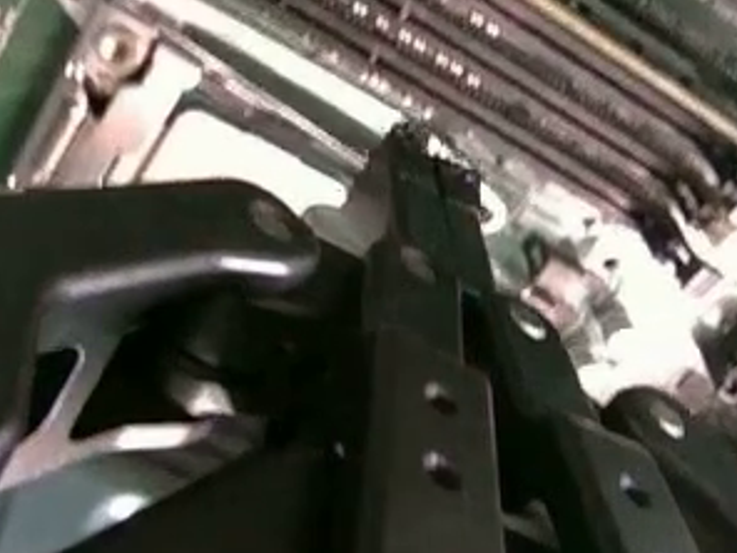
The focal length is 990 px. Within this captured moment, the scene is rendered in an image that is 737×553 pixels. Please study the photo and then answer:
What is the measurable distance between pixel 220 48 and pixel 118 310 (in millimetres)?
104

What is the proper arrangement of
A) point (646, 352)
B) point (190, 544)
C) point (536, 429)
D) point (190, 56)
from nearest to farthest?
point (190, 544) → point (536, 429) → point (190, 56) → point (646, 352)

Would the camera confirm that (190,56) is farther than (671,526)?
Yes

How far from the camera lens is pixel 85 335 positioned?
9.3cm

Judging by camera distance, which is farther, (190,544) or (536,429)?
(536,429)

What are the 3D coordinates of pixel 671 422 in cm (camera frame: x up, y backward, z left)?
(-1.7, -11.6, -3.5)

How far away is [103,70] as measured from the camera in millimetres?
185

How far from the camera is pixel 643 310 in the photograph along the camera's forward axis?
0.229 metres

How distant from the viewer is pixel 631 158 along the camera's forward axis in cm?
20.1

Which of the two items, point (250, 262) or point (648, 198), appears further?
point (648, 198)

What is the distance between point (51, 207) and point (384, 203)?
5.3cm

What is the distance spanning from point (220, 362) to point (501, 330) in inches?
1.32

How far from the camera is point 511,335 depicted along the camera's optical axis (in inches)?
4.62

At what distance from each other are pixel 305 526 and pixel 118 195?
42 millimetres

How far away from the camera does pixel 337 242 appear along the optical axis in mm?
127

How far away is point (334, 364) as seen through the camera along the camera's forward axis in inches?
4.12

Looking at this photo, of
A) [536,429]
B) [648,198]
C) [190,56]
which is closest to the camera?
[536,429]

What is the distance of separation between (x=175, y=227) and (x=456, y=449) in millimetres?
38

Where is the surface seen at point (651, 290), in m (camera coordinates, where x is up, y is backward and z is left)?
(-0.003, -0.226, -0.064)

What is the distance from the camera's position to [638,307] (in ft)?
0.750

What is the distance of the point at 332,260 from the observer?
12.0 cm

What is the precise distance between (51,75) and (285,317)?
4.22 inches

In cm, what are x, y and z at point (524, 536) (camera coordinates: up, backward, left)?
(-2.4, -9.0, -1.4)
